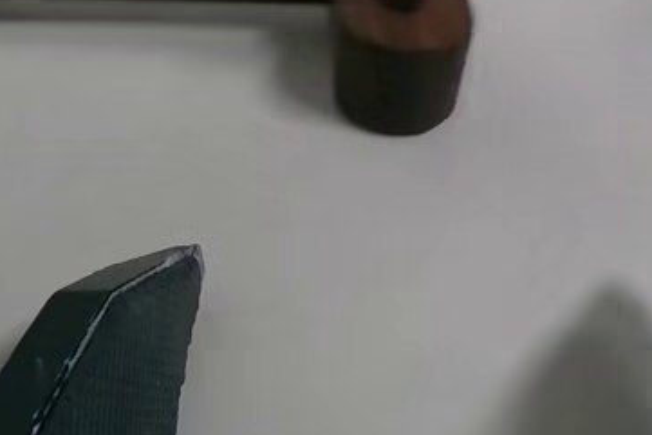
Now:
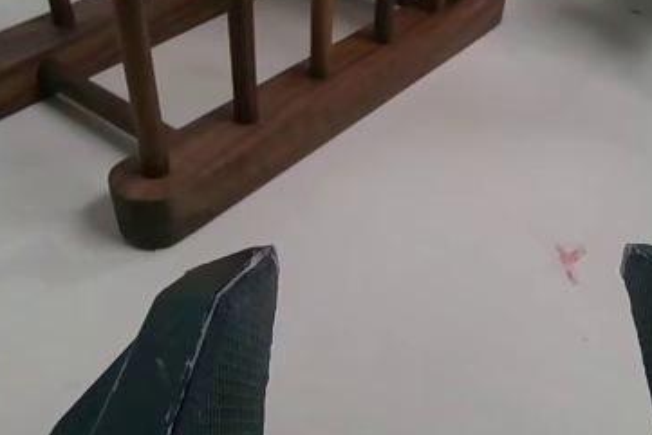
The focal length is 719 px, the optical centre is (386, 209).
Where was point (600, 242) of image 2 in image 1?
out of view
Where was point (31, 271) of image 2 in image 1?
out of view
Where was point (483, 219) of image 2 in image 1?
out of view
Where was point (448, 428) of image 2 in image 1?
[597, 183]
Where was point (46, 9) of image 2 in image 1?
out of view
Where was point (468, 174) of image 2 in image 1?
out of view
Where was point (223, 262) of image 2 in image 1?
on the gripper
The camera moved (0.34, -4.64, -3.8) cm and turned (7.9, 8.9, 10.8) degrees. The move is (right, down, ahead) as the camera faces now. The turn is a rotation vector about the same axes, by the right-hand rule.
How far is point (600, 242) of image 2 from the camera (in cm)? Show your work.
Same point in image 1: out of view, so can't triangulate
Depth by eye ≈ 23.5 cm
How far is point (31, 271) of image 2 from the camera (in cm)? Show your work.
Same point in image 1: out of view, so can't triangulate
Depth by eye ≈ 20.5 cm
